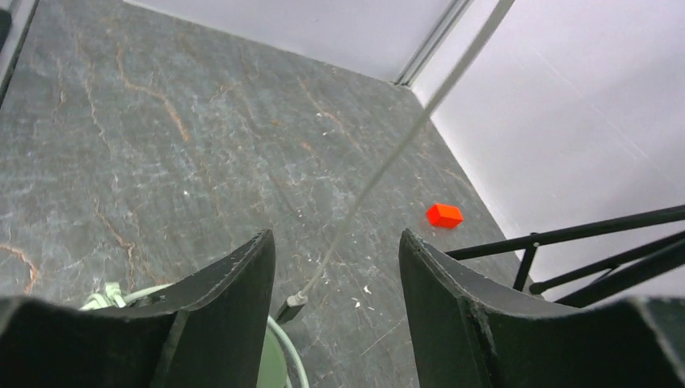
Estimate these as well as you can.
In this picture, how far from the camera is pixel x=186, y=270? 32.0 cm from the camera.
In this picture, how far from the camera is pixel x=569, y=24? 60.3 cm from the camera.
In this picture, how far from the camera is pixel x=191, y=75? 49.7 cm from the camera.
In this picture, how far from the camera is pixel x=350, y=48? 81.4 cm from the camera.
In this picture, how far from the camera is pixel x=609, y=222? 32.6 cm from the camera.
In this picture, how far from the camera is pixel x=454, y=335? 7.8 cm from the camera.
